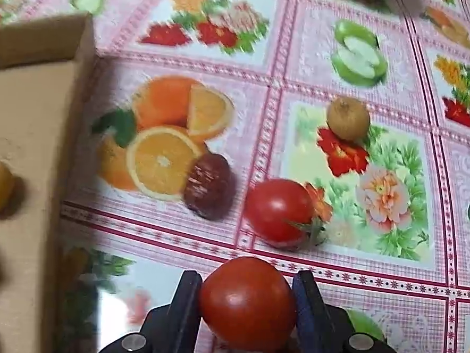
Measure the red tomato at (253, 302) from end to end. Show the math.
Actual span ≈ 3.0 cm
Opposite edges: (219, 337), (281, 275)
Span in the image = √((281 − 219)² + (337 − 275)²) = 88 px
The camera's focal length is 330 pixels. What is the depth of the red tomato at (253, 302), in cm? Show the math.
Depth = focal length × actual span / span in the image = 330 × 3.0 / 88 = 11.2 cm
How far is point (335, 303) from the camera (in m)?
0.15
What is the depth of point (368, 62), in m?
0.23
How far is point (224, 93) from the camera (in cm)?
20.2
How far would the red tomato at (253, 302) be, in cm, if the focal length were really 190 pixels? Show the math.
Depth = focal length × actual span / span in the image = 190 × 3.0 / 88 = 6.5 cm
